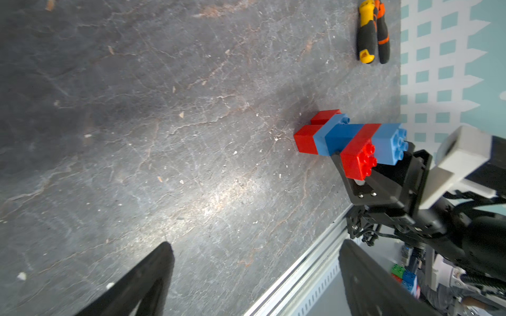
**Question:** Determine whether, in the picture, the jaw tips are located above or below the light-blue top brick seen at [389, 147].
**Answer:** Below

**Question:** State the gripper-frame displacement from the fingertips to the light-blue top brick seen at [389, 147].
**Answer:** Right by 14.5 centimetres; up by 0.7 centimetres; forward by 11.0 centimetres

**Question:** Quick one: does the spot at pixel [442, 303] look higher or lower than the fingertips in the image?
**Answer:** Lower

